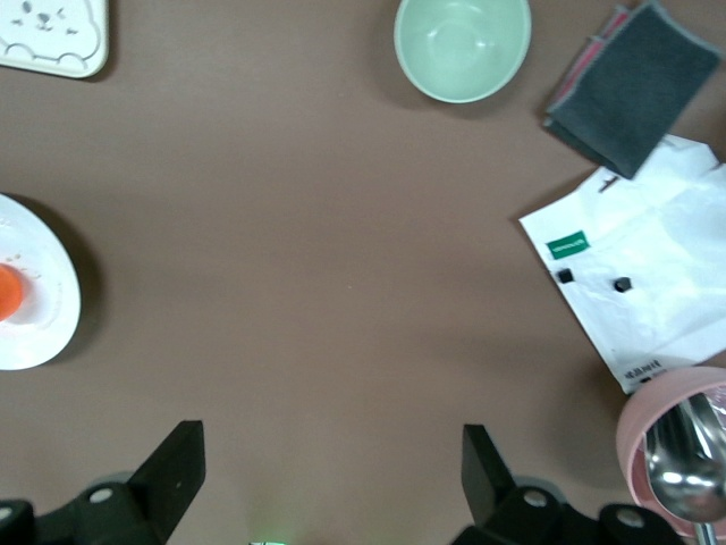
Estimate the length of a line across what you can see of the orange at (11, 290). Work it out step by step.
True size ≈ 5.5 cm
Endpoints: (11, 268), (11, 313)
Size in the image = 313 − 268 = 45 px
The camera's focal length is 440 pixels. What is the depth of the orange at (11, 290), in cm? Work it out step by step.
Depth = focal length × true size / size in the image = 440 × 5.5 / 45 = 53.8 cm
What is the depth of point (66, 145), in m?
0.49
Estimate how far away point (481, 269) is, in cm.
51.2
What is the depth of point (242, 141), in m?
0.48
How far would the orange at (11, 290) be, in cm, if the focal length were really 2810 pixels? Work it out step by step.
Depth = focal length × true size / size in the image = 2810 × 5.5 / 45 = 343.4 cm
